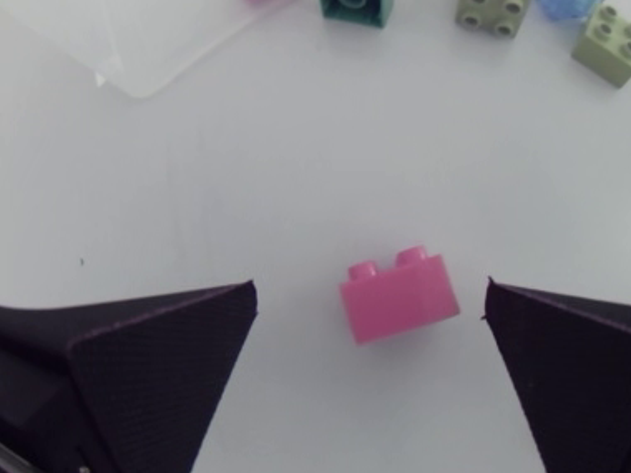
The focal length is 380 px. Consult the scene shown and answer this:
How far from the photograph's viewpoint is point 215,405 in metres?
0.086

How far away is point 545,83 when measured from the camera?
0.137 m

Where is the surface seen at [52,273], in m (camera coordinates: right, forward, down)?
(-0.142, 0.166, 0.024)

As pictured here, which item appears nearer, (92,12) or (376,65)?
(376,65)

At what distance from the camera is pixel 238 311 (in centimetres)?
9.9

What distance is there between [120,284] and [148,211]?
0.036 metres

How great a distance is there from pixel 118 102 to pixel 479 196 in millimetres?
184

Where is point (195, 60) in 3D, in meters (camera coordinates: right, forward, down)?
(-0.064, 0.169, -0.086)

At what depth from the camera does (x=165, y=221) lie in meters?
0.157

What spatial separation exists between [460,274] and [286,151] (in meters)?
0.085

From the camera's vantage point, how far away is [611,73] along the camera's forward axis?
0.125 meters

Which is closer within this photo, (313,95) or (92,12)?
(313,95)

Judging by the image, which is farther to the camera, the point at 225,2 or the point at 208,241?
the point at 225,2

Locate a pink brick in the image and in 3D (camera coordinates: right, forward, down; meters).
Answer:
[397, 296], at (0.023, 0.106, 0.017)

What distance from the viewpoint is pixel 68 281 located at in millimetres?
163

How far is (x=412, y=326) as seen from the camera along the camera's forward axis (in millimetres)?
104

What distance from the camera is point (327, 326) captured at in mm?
138

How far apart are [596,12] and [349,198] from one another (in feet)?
0.496
